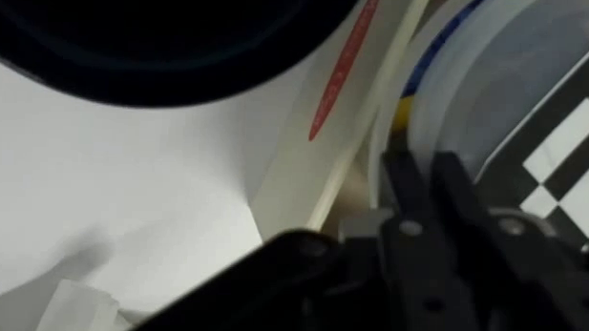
the depth at the spot at pixel (495, 190)? Reply in plain English.
Depth: 184 mm.
the depth at the spot at pixel (445, 40)? Reply in plain English.
Depth: 179 mm.
the depth at the spot at pixel (175, 190)? Reply in plain English.
Depth: 254 mm.
the depth at the spot at pixel (557, 174)? Reply in plain English.
Depth: 186 mm.
